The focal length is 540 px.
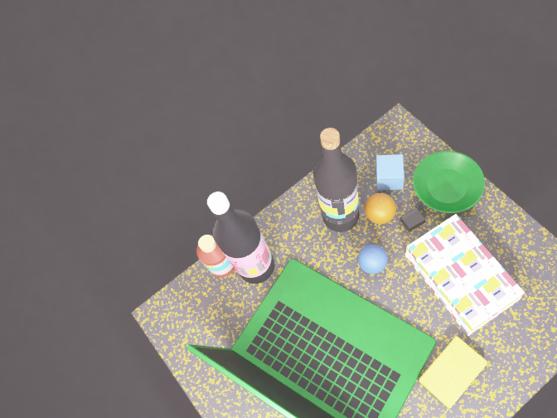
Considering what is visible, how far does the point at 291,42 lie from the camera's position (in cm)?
223.4

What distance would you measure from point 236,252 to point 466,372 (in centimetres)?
44.6

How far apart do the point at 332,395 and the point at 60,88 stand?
1.887m

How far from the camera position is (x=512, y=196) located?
180.2cm

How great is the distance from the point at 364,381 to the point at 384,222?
302 mm

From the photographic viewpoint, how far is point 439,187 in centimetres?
110.0

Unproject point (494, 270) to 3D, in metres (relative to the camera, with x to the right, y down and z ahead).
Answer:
(0.387, 0.111, 0.958)

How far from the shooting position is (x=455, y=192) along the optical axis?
42.89 inches

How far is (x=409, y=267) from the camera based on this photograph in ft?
3.426

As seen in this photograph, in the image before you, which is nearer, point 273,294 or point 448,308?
point 448,308

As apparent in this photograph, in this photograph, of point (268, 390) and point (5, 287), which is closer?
point (268, 390)

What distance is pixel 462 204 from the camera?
106.7cm

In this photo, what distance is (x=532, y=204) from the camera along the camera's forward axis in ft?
5.838

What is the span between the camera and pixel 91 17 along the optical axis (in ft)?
8.117

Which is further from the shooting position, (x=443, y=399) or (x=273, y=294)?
(x=273, y=294)

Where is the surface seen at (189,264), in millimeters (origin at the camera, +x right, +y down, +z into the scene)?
(-305, 192, 1888)

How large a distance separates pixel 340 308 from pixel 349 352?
0.273ft

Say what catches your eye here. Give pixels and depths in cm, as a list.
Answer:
- bottle (240,240): 90.3 cm
- box (463,274): 96.4 cm
- block (413,220): 106.3 cm
